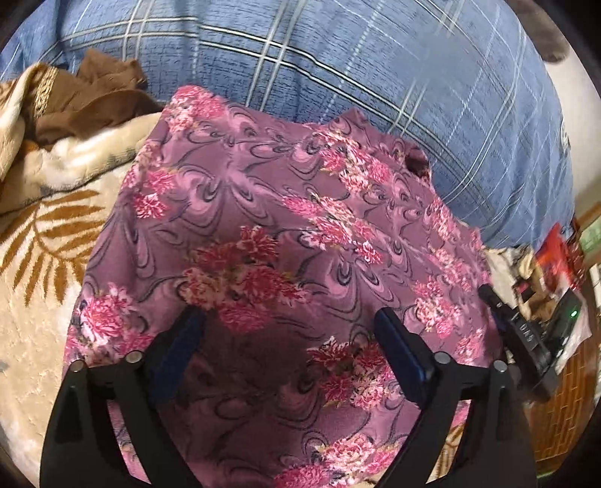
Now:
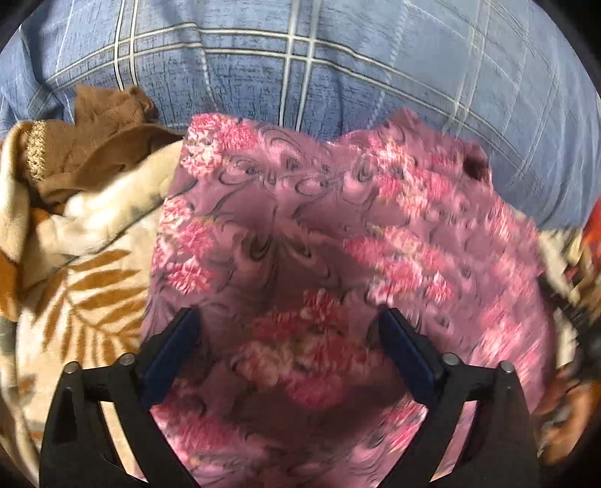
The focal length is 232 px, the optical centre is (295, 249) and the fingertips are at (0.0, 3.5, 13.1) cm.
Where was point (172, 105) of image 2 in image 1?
[160, 82]
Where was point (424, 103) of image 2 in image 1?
[371, 108]
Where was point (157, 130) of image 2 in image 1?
[145, 98]
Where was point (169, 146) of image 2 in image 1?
[151, 114]
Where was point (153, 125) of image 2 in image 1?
[143, 92]
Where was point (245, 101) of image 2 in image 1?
[220, 89]
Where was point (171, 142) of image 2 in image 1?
[152, 112]
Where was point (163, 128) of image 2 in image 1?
[150, 98]
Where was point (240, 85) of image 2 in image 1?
[219, 74]
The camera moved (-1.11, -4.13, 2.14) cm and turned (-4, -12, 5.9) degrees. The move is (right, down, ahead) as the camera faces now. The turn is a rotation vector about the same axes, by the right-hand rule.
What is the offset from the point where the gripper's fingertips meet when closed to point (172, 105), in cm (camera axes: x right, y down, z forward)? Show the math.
Match in image 1: (160, 82)
Lens distortion: too large to triangulate
Depth ≈ 13.7 cm
Right of the camera ≈ -9.7 cm
Down from the camera ≈ -11.3 cm
From the fingertips = (right, down, depth) − fingertips = (-9.7, -11.3, 13.7) − (0.0, 3.5, 13.1) = (-9.7, -14.8, 0.6) cm
Would the fingertips close on that exact spot? no
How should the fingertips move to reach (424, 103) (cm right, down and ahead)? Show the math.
Match in image 1: (371, 108)
Lens distortion: too large to triangulate
Depth ≈ 14.6 cm
Right of the camera ≈ 11.1 cm
Down from the camera ≈ -12.5 cm
From the fingertips = (right, down, depth) − fingertips = (11.1, -12.5, 14.6) − (0.0, 3.5, 13.1) = (11.1, -16.0, 1.5) cm
Would the fingertips close on that exact spot? no
